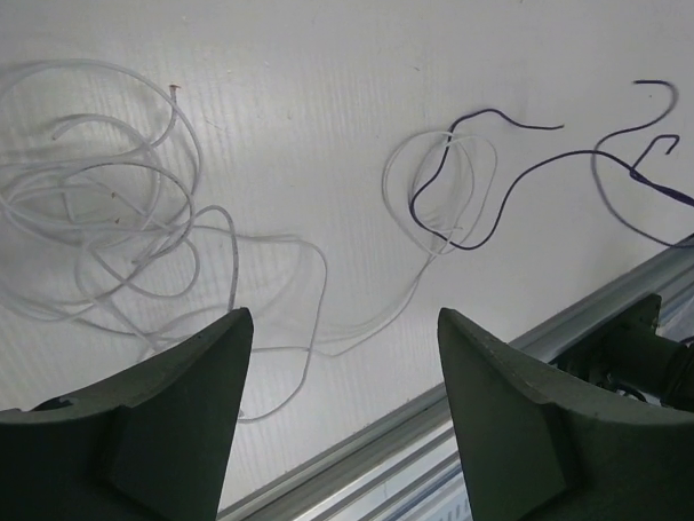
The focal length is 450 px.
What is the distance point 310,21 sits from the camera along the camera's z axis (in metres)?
0.214

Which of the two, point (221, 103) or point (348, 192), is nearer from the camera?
point (221, 103)

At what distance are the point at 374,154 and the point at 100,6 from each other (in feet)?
0.470

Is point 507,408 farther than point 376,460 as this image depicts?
No

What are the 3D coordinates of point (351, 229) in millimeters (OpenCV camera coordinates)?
(3, -18, 259)

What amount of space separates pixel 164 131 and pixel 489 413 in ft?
0.552

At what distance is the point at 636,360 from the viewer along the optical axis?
45.5 centimetres

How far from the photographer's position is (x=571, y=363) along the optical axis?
1.477 feet

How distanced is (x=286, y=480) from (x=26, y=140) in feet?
0.759

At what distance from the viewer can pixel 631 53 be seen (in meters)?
0.378

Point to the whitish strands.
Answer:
[117,231]

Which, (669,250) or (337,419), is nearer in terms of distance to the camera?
(337,419)

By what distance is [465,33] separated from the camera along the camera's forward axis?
0.271 meters

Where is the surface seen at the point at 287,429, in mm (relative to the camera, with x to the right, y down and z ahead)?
(-36, 103, 271)

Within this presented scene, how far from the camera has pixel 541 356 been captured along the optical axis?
42.6 cm

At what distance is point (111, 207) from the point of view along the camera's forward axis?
186mm

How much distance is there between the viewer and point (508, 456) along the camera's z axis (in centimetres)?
8.6

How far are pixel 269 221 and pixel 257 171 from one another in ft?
0.085
